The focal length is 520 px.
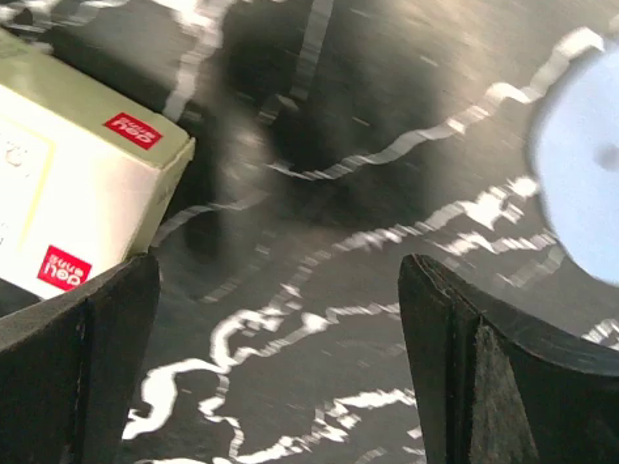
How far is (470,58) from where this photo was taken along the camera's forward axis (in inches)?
5.52

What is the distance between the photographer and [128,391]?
12.3 centimetres

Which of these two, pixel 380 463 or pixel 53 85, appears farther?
pixel 380 463

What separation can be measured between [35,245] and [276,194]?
0.228 feet

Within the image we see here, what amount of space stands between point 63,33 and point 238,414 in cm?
14.9

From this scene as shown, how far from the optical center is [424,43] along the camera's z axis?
5.49 inches

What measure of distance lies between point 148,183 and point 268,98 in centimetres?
4.5

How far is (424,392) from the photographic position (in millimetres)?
125

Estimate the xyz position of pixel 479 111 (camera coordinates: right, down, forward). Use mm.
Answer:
(49, -35, 147)

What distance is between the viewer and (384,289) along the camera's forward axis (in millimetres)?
175

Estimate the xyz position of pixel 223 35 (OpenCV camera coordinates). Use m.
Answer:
(-0.024, -0.055, 0.142)

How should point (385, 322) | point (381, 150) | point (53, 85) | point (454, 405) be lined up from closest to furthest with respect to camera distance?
point (454, 405)
point (53, 85)
point (381, 150)
point (385, 322)

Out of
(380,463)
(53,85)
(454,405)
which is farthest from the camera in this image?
(380,463)

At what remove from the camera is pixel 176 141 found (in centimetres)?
13.9

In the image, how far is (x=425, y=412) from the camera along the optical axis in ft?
0.406

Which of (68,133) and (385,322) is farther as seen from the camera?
(385,322)

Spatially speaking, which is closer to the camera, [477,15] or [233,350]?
[477,15]

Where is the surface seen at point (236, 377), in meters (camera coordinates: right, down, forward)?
(-0.028, 0.054, 0.196)

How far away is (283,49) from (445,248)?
0.264 feet

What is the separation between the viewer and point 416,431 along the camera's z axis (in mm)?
203

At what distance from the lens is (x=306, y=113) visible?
15.0 centimetres

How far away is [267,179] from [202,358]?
76 mm

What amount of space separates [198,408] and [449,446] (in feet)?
0.411
